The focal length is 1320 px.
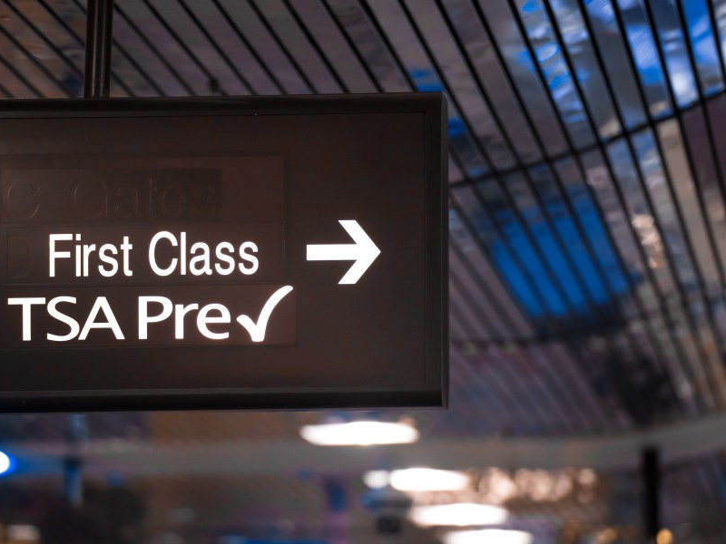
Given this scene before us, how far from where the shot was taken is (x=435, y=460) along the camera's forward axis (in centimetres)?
1780

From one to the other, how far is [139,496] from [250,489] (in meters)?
1.86

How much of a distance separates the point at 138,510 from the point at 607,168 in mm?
14974

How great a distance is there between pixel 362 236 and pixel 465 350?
9.00 meters

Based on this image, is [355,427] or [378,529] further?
[378,529]

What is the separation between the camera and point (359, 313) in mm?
3879

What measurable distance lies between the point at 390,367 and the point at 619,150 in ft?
15.9

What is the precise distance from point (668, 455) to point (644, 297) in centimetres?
647

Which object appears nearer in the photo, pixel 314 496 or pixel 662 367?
pixel 662 367

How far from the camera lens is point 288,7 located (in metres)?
6.40

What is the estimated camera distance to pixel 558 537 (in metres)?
23.8

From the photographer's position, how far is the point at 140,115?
408cm

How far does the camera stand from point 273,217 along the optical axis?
3.99 meters

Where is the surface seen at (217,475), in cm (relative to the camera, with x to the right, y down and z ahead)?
(-208, 291, 1884)

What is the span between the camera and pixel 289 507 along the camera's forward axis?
21749 mm

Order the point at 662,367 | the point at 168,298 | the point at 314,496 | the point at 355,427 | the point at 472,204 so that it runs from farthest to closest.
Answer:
the point at 314,496
the point at 355,427
the point at 662,367
the point at 472,204
the point at 168,298

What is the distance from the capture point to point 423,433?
17108mm

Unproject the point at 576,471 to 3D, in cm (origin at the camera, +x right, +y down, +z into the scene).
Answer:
(296, 276, 1838)

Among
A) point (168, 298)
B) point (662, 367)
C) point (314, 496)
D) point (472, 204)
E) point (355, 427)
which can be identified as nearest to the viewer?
point (168, 298)

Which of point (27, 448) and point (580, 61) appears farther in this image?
point (27, 448)

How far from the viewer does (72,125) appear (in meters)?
4.06

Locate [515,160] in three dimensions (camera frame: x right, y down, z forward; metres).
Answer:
(0.97, -0.71, 8.41)

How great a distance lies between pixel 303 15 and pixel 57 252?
289 centimetres
